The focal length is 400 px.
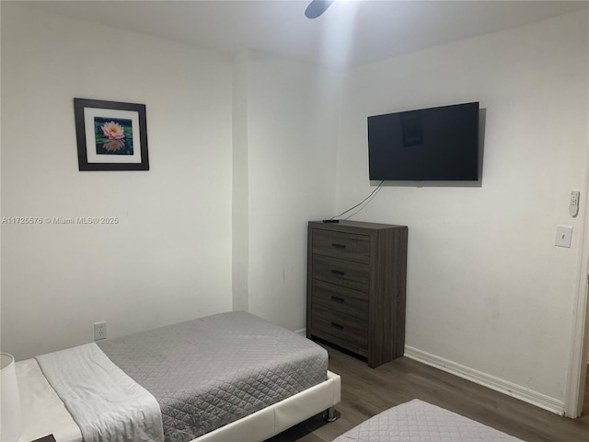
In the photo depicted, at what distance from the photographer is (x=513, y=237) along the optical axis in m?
2.71

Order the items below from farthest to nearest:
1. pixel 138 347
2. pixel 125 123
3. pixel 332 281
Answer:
pixel 332 281 > pixel 125 123 > pixel 138 347

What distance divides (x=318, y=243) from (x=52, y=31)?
2.39 m

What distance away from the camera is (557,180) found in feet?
8.16

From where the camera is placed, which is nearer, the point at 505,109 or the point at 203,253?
the point at 505,109

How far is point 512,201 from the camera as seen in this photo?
2.70 m

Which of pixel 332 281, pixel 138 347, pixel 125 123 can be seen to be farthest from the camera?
pixel 332 281

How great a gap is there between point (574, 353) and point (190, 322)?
7.96 ft

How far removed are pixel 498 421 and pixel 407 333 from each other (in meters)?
1.03

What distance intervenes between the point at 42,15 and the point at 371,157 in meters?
2.48

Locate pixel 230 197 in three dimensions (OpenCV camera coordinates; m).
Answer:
(-0.53, -0.20, 3.38)

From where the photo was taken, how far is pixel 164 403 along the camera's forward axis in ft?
5.80

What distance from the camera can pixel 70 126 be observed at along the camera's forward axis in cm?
258

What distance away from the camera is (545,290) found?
2578mm

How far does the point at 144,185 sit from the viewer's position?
2916 mm

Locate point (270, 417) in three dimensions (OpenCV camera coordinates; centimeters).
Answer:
(-13, 101, 208)

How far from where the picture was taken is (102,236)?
2.76 meters

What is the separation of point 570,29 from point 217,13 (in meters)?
2.12

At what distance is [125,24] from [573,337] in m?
3.45

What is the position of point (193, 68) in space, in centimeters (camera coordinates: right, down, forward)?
(-77, -116, 308)

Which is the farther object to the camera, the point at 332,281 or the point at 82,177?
the point at 332,281

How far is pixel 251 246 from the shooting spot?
10.7 feet

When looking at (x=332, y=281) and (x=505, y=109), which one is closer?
(x=505, y=109)
